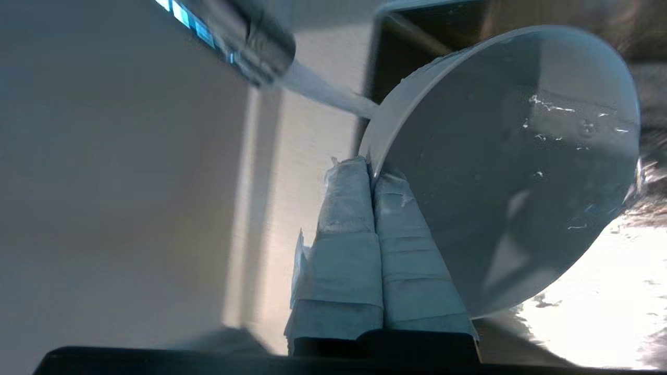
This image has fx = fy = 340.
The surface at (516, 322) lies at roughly 18 inches from the camera.
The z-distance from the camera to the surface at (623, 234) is 16 inches.
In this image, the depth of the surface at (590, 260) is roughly 17 inches.
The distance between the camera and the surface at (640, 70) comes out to 15 inches.
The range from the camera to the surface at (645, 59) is 15 inches.
